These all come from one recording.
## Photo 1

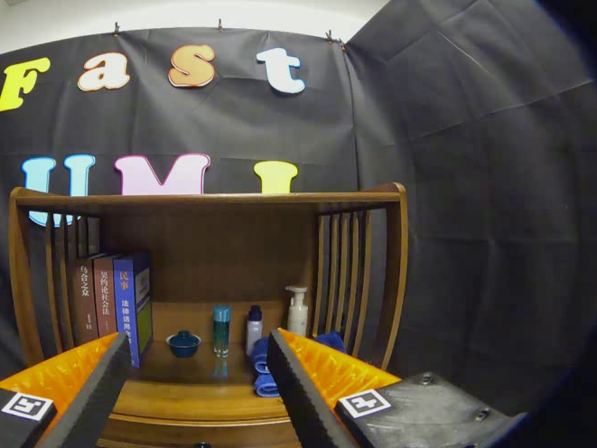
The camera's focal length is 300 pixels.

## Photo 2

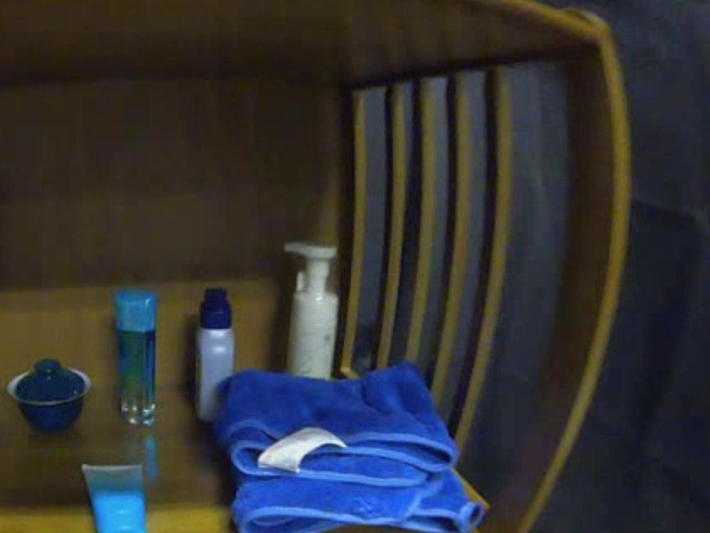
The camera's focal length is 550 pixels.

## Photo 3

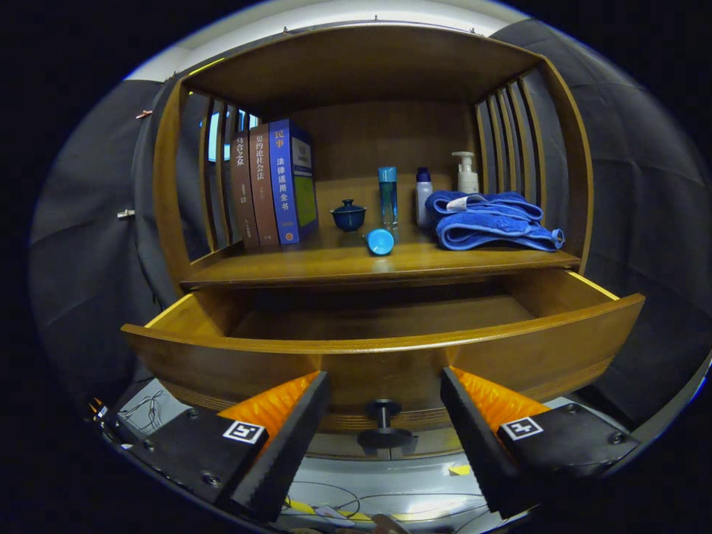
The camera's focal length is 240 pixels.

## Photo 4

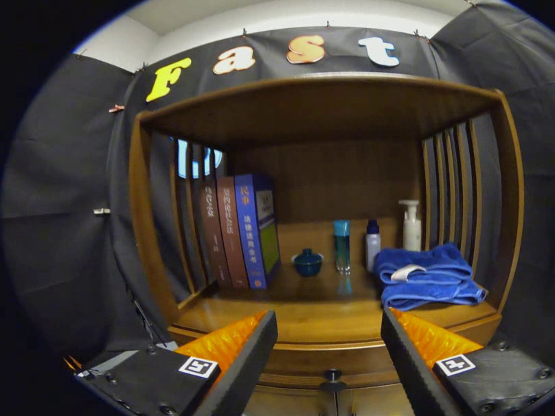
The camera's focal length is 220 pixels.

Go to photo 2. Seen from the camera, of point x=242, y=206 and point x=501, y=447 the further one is point x=501, y=447.
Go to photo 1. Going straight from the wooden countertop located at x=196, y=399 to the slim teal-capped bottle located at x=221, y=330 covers 206 millimetres.
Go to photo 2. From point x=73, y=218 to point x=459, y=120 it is 373 millimetres.
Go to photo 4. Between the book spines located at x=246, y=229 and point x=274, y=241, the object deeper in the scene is point x=274, y=241.
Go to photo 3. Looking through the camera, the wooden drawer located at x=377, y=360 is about 130 millimetres away.
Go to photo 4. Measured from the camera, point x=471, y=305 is 222 millimetres away.
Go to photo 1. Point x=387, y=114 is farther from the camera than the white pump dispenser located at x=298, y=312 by 484 millimetres.
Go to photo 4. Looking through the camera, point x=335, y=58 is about 808 millimetres away.
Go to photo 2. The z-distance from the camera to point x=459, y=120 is 417 millimetres.
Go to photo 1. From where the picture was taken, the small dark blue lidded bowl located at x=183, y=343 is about 546 millimetres away.
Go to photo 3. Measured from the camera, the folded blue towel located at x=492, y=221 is 264 millimetres away.
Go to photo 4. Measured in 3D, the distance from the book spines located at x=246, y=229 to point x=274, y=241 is 143 millimetres.
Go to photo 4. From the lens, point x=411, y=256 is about 346 millimetres away.
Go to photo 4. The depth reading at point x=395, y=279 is 296 millimetres.
